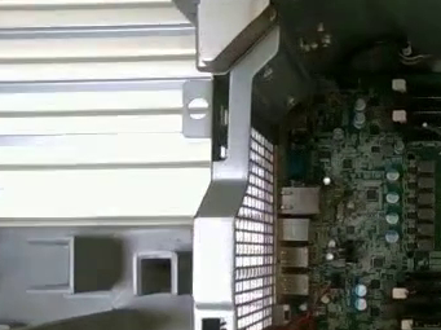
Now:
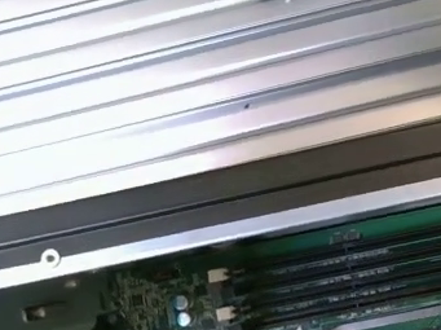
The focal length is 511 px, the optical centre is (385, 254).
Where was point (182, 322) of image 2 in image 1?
[356, 122]
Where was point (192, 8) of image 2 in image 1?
out of view
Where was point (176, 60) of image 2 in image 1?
out of view
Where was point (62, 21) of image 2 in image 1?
out of view
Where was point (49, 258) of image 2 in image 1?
out of view
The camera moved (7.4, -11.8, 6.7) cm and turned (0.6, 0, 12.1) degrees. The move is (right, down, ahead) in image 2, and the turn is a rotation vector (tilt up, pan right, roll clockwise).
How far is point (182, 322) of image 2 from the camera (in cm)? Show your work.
In image 1: (356, 122)
Lens distortion: small
Without the rotation = (356, 122) rotated by (-0.6, 0, -12.1) degrees = (330, 137)
Disparity in y = 137 - 322 = -185 px
Pixels from centre = 137 - 254 = -117 px
Depth = (focal length * move down - pixels from centre * move ahead) / disparity = (511 * (-11.8) - (-117) * 6.7) / (-185) = (-6029.8 - (-783.9)) / (-185) = -5245.9 / (-185) = 28.4 cm
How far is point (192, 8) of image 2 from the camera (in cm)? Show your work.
In image 1: out of view, so can't triangulate
Estimated depth ≈ 31.1 cm
